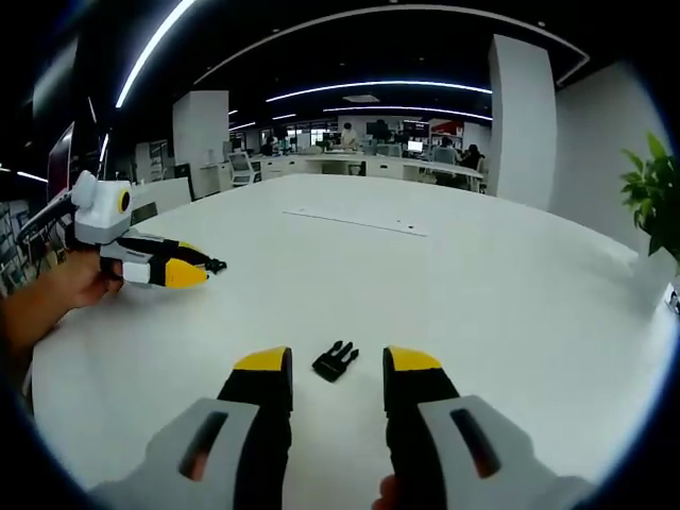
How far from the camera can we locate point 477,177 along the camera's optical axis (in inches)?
89.58

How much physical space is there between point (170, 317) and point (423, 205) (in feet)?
1.90

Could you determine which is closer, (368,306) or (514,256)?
(368,306)

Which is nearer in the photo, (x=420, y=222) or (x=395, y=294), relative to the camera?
(x=395, y=294)

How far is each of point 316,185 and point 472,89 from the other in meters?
4.61

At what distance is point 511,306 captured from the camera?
188 mm

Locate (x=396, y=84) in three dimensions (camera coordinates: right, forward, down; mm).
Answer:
(1211, 3595, -3545)

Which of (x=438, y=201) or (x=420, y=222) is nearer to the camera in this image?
(x=420, y=222)

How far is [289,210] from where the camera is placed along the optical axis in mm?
486

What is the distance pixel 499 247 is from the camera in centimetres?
32.7

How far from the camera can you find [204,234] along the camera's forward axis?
1.213ft

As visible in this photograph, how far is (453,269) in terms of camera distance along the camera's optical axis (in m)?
0.26

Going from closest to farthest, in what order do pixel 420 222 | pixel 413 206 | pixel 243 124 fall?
pixel 420 222
pixel 413 206
pixel 243 124

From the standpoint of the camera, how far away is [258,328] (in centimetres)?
17.5

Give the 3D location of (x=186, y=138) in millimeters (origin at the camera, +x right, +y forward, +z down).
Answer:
(-3051, 3300, -2319)

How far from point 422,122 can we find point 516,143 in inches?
140.27

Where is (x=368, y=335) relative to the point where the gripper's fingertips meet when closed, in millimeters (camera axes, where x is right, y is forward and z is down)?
(12, 44, 10)

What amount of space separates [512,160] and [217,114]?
203.21 inches

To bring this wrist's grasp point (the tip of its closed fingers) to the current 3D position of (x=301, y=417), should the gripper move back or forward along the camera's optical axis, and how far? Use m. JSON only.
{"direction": "back", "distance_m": 0.020}

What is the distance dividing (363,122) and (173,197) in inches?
182.01

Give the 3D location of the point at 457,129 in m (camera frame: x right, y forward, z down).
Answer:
(2.839, 4.232, -3.000)

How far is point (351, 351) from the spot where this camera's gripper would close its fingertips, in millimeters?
33

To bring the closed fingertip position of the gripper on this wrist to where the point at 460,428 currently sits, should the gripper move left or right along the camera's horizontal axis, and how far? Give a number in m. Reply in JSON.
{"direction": "right", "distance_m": 0.025}

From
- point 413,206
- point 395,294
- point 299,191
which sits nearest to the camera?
point 395,294

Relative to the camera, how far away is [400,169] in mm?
2120

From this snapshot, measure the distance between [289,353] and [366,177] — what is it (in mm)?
984

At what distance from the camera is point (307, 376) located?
13.6cm
